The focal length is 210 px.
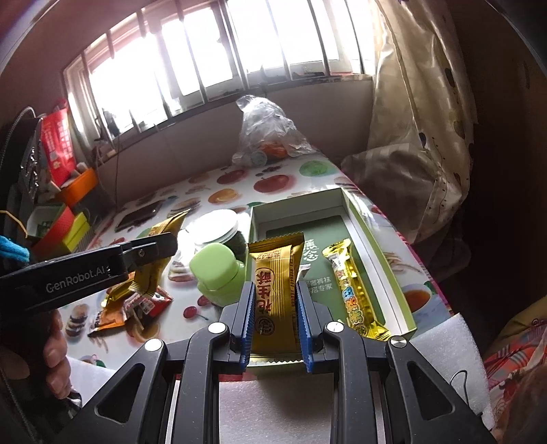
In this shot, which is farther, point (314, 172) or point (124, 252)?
point (314, 172)

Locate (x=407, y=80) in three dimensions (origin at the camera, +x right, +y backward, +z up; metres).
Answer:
(0.365, -0.368, 0.413)

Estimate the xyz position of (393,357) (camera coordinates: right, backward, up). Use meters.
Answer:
(0.042, -0.055, -0.044)

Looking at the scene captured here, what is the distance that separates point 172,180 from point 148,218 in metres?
0.23

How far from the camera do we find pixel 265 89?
1.820 ft

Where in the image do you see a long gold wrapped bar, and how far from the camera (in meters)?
(352,293), 0.182 meters

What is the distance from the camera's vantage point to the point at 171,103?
0.56 meters

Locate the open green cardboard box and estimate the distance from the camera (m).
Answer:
[376,249], 0.210 m

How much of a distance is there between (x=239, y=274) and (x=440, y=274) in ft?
2.19

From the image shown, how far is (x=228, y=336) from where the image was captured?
74mm

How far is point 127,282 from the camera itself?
0.27 metres

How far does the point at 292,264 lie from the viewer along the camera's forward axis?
0.394 feet

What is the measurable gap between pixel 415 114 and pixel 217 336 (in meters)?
0.62

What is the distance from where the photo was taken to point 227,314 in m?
0.09

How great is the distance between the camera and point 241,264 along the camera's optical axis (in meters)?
0.23

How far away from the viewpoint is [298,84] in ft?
1.81

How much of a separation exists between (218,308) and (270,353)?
0.526 ft

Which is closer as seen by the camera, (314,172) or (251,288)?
(251,288)

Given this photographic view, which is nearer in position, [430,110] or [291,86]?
[430,110]
